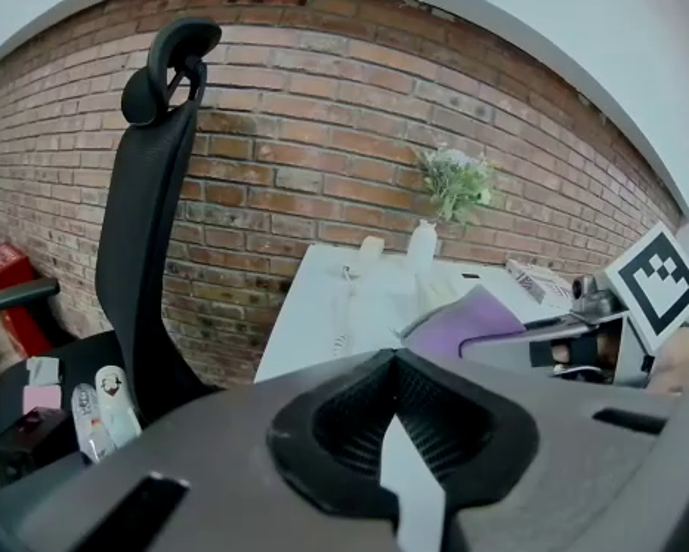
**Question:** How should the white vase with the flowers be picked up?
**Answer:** Grip it gently around its body and keep it upright so it doesn't tip over.

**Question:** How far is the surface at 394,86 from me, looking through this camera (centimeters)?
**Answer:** I'd say 41.5 centimeters.

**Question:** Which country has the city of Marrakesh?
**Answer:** Marrakesh is in Morocco.

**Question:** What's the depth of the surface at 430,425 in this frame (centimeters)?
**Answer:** That's 7.7 centimeters.

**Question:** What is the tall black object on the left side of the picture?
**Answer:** It is an office chair with a headrest.

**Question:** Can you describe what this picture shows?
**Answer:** A wide-angle view from a gripper shows a black office chair and a white table with a vase of flowers and other items on it, in front of a brick wall.

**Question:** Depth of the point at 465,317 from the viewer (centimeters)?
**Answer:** 17.7 centimeters or so.

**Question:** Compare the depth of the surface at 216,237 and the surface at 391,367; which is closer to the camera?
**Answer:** The surface at 391,367, I think.

